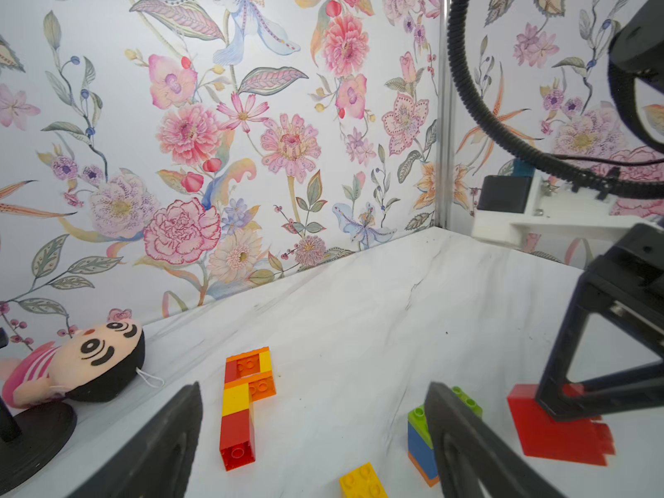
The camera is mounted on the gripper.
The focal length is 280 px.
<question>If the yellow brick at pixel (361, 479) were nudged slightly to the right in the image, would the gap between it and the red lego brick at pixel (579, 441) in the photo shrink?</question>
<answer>Yes</answer>
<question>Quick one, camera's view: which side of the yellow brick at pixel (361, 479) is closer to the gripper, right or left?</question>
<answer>Left</answer>
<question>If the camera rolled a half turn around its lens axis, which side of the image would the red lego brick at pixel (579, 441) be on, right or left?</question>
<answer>Left</answer>
